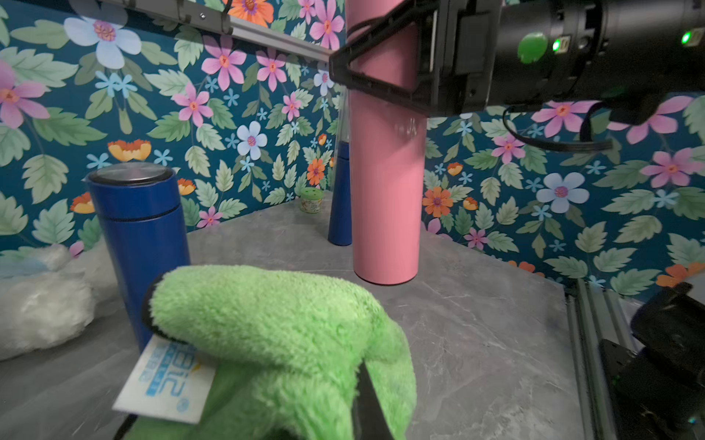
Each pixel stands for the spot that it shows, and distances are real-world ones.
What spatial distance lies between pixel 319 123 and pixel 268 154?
0.211 metres

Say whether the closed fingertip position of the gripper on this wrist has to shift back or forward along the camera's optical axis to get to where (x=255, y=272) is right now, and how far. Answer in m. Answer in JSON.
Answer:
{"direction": "back", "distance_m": 0.018}

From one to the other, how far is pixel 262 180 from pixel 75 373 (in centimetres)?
50.3

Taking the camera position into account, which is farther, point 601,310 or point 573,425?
point 601,310

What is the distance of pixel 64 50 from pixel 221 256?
1.203 feet

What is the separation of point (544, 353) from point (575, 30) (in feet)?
1.415

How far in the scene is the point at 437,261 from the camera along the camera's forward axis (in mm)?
597

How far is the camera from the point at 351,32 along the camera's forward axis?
0.176 m

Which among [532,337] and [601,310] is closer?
[532,337]

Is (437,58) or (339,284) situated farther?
(437,58)

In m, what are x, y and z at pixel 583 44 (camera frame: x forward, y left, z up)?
(0.148, -0.146, 0.100)

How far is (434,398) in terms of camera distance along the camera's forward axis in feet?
1.010

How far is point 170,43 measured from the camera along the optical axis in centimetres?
44.1

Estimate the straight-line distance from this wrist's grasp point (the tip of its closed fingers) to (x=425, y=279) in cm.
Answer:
47.1

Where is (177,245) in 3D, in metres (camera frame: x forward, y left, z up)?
(0.242, 0.160, -0.022)

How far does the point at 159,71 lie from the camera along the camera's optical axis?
1.452 feet

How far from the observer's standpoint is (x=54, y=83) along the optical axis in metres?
0.356

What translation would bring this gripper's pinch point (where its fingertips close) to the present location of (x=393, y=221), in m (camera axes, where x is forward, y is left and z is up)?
(0.113, -0.044, 0.050)

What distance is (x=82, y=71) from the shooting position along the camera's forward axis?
1.222 feet

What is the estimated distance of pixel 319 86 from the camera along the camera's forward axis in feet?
2.433

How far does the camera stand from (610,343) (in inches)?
15.69

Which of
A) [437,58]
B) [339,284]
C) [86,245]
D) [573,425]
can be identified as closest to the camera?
[339,284]

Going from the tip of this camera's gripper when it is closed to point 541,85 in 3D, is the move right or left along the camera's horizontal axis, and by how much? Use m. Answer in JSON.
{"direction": "right", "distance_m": 0.132}

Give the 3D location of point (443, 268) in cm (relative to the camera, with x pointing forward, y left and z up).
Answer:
(57.0, -23.6, -10.2)

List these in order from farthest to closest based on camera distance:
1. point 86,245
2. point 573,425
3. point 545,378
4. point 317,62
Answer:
point 317,62 > point 86,245 > point 545,378 > point 573,425

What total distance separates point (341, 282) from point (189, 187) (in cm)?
58.9

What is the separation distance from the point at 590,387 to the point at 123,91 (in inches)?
33.06
